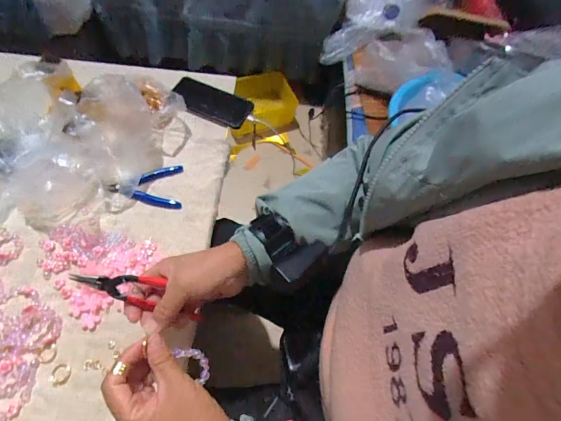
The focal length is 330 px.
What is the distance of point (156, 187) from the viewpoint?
519 millimetres

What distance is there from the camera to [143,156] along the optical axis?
549mm

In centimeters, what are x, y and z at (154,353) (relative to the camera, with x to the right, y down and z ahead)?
(-12.6, 14.1, 31.1)

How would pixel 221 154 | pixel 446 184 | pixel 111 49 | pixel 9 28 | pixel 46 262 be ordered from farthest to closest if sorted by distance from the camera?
pixel 111 49
pixel 9 28
pixel 221 154
pixel 46 262
pixel 446 184

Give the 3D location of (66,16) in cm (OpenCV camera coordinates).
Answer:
(-67.2, -60.6, 95.7)

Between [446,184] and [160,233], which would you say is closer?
[446,184]

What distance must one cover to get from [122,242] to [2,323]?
0.176 metres

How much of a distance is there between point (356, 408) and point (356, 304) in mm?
83

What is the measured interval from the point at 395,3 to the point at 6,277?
4.255 feet

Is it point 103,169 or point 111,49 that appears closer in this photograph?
point 103,169

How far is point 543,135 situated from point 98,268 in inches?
18.98

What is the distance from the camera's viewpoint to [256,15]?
3.791ft

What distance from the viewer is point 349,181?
0.392m

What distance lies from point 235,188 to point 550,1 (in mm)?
1153

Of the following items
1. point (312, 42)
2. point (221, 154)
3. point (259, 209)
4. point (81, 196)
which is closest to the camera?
point (259, 209)

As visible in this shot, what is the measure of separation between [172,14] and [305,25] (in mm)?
518

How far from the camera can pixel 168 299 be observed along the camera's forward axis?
0.315 meters

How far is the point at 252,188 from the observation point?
116.9 cm

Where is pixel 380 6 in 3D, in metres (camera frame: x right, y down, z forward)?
(0.321, -0.671, 1.114)

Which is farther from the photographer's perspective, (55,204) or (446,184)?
(55,204)

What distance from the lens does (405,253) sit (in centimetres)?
25.8

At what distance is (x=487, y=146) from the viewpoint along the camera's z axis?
214mm

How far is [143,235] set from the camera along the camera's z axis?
0.476 metres
